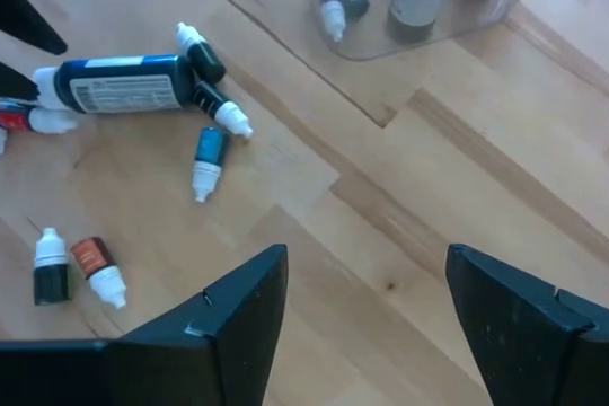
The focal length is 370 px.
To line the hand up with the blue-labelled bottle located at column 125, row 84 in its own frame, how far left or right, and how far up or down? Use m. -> left: 0.148 m; up: 0.045 m
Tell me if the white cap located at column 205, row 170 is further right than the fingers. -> no
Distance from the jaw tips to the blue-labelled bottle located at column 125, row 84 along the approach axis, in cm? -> 14.6 cm
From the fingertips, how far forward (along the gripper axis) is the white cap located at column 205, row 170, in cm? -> 13.4 cm
